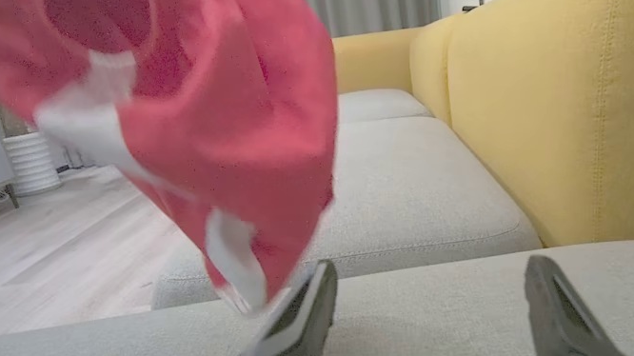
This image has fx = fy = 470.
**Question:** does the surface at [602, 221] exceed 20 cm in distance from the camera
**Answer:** Yes.

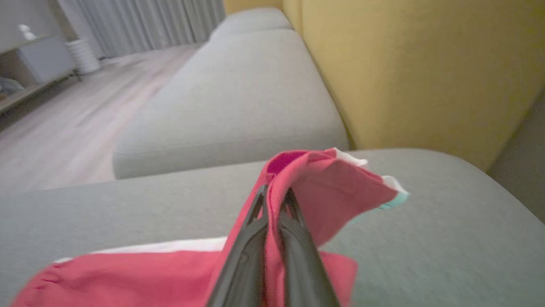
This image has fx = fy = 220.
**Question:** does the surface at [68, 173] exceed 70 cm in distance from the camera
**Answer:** Yes.

